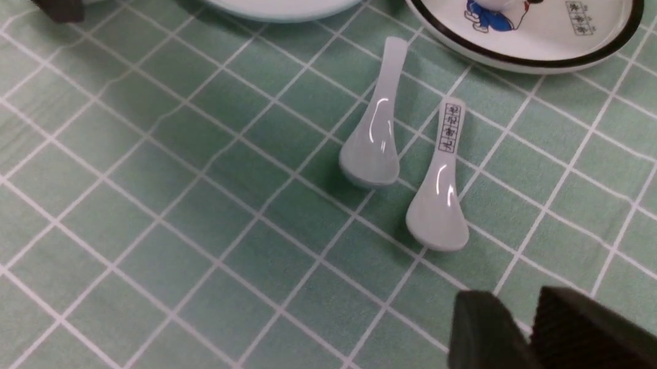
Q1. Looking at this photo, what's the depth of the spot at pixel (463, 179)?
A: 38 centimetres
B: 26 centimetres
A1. A

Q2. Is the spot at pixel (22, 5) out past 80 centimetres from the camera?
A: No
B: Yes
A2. A

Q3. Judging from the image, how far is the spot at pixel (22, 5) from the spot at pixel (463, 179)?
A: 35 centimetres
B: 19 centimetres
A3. A

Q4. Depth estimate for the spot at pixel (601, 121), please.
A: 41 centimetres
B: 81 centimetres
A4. A

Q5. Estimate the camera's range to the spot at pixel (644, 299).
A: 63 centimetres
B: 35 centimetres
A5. B

